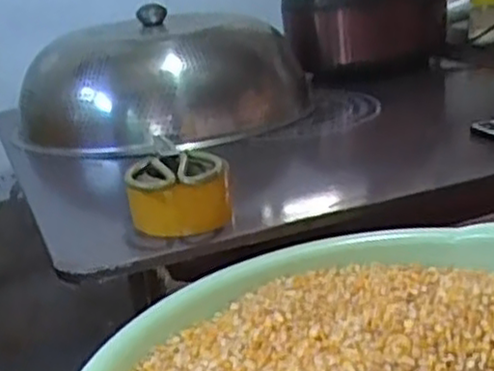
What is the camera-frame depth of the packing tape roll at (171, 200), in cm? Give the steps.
Edges: (126, 194), (229, 194)
Real span across the view ~ 11.8 cm
Span in pixels = 229 - 126 = 103 px
Focal length ~ 720 px
Distance = focal length * real span / span in pixels = 720 * 11.8 / 103 = 82.5 cm
